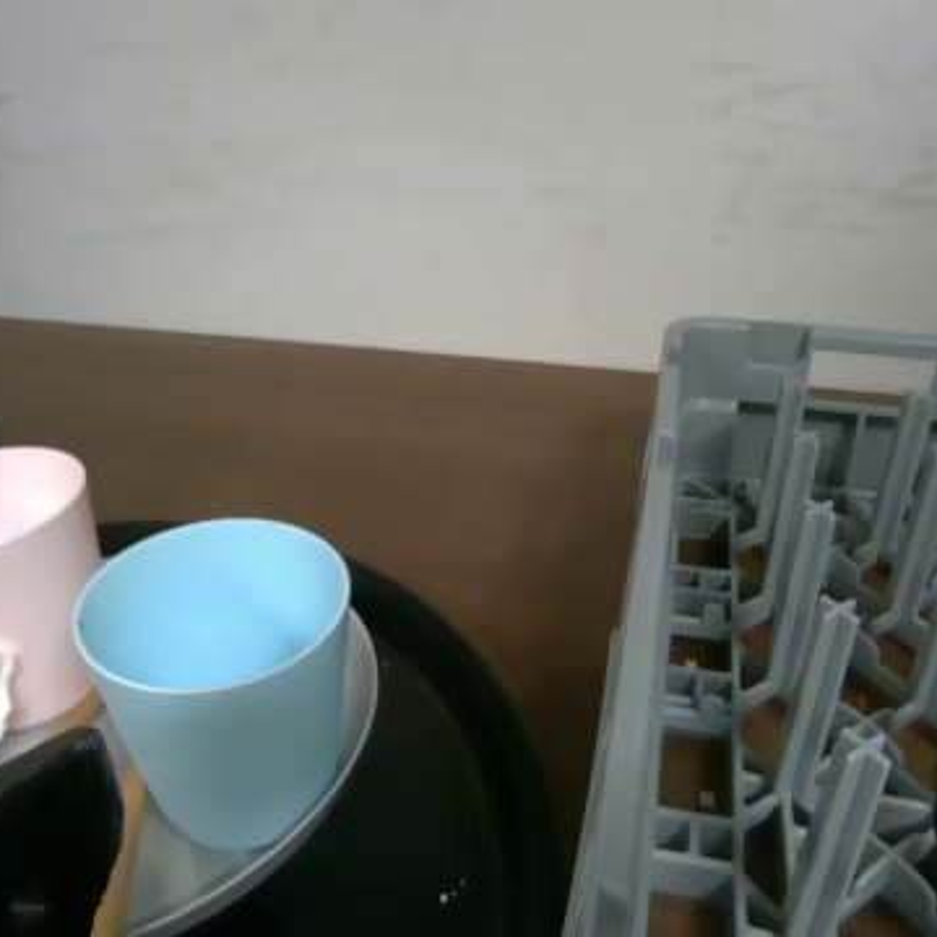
(1) I want a half-size crop that excludes the pink cup near (6, 508). Which half do I discard, left or right?
1: right
2: left
Solution: 2: left
(2) Which side of the pink cup near (6, 508), left or right in the camera view, faces away from the small blue cup near (214, 610)?
1: right
2: left
Solution: 2: left
(3) Sorting detections by x descending, would the small blue cup near (214, 610) come before or after an object sitting exactly at the image centre?
1: before
2: after
Solution: 2: after
